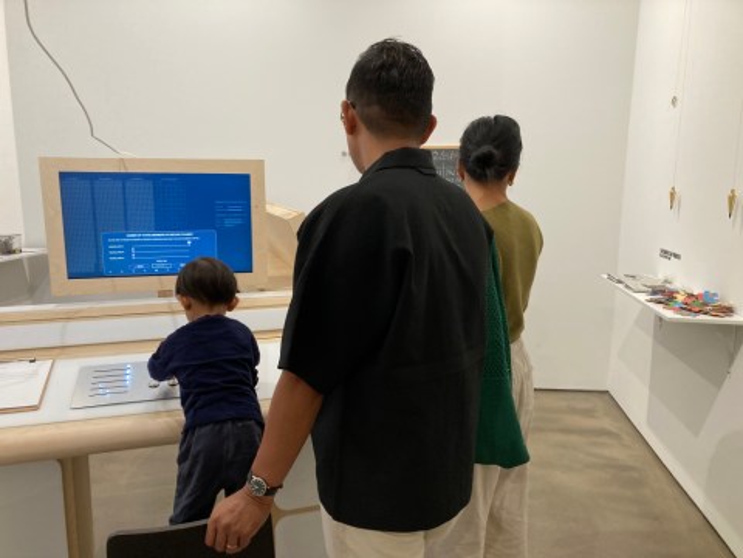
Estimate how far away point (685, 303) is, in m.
2.170
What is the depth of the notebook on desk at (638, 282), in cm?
266.8
